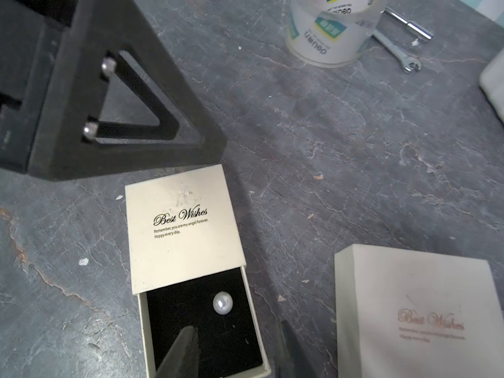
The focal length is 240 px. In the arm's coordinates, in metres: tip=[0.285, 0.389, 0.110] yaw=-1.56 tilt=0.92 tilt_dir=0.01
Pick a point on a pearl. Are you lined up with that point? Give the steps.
Pearl: pixel (221, 300)
Where the gripper would land, going straight down: (232, 342)
Gap right in the picture ≈ -0.009 m
Gap up in the picture ≈ 0.025 m
Picture right, in the arm's axes = (cos(yaw), sin(yaw)) = (cos(-1.56), sin(-1.56)) = (0.011, -1.000)
Picture up, in the arm's axes = (-sin(yaw), cos(yaw)) = (1.000, 0.011)
Move = gap right × picture right + gap up × picture up = -0.009 × (0.011, -1.000) + 0.025 × (1.000, 0.011) = (0.025, 0.009) m
Goal = tip + move = (0.285, 0.389) + (0.025, 0.009) = (0.310, 0.398) m
Distance to move = √(0.025² + 0.009²) = 0.027 m
Lined up (within 0.02 m)? 0.027 ≥ 0.02, so no
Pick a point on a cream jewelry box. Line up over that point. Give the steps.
Cream jewelry box: pixel (185, 245)
Where the gripper would land, going straight down: (232, 342)
Gap right in the picture ≈ -0.034 m
Gap up in the picture ≈ 0.058 m
Picture right, in the arm's axes = (cos(yaw), sin(yaw)) = (cos(-1.56), sin(-1.56)) = (0.011, -1.000)
Picture up, in the arm's axes = (-sin(yaw), cos(yaw)) = (1.000, 0.011)
Move = gap right × picture right + gap up × picture up = -0.034 × (0.011, -1.000) + 0.058 × (1.000, 0.011) = (0.058, 0.035) m
Goal = tip + move = (0.285, 0.389) + (0.058, 0.035) = (0.343, 0.424) m
Distance to move = √(0.058² + 0.035²) = 0.068 m
Lined up before the move (within 0.02 m)? 0.068 ≥ 0.02, so no
